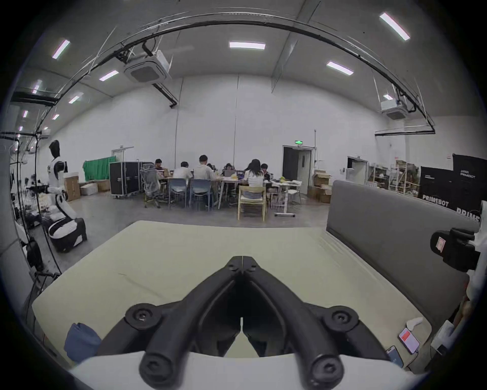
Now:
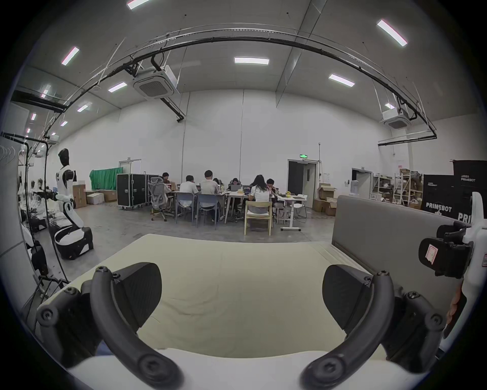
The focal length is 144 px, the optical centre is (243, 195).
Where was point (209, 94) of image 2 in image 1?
[203, 79]
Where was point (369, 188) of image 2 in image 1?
[364, 176]
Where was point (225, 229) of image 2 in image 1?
[218, 215]
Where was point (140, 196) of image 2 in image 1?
[134, 184]
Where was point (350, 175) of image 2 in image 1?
[346, 163]
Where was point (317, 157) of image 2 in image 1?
[312, 144]
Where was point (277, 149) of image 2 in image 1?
[272, 135]
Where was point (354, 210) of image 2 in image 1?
[350, 196]
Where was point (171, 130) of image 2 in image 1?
[163, 116]
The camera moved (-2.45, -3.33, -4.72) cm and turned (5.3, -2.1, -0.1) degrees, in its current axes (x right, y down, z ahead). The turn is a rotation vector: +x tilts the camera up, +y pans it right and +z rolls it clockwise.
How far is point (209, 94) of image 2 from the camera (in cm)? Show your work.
Same point in image 1: (203, 79)
Lens distortion: too large to triangulate
Depth ≈ 555.1 cm
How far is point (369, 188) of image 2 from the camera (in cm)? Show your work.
Same point in image 1: (364, 176)
Lens distortion: too large to triangulate
Depth ≈ 628.7 cm
